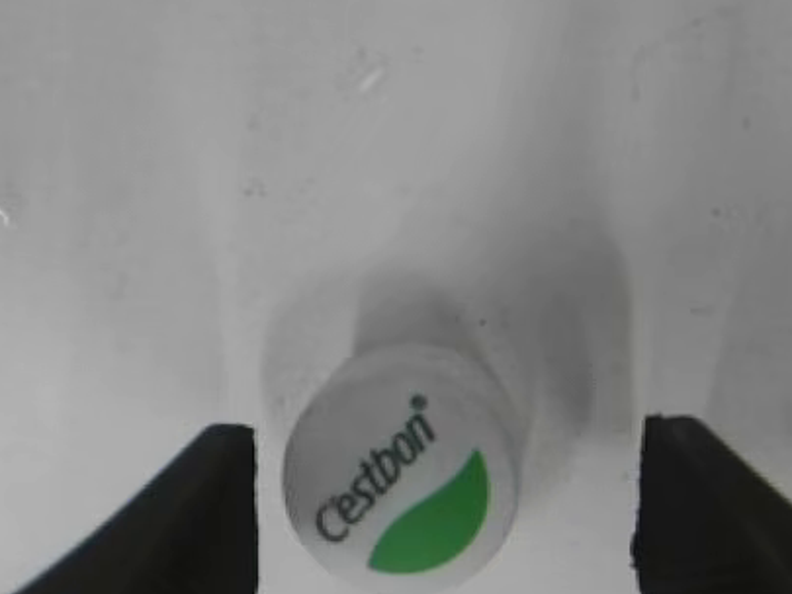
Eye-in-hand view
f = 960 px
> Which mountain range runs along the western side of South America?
The Andes run along the western side of South America.
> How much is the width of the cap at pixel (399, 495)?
3.2cm
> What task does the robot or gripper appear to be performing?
The gripper appears to be positioned to grasp the object with a round white top located between its fingers.
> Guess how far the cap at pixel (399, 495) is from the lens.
11.9cm
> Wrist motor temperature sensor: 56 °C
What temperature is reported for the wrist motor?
56 °C
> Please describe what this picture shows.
The picture shows a close view of a round white cap bearing dark lettering and a green leaf-like shape, set against a pale, marked surface, with two dark gripper fingers at the lower edges.
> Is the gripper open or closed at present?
It is open.
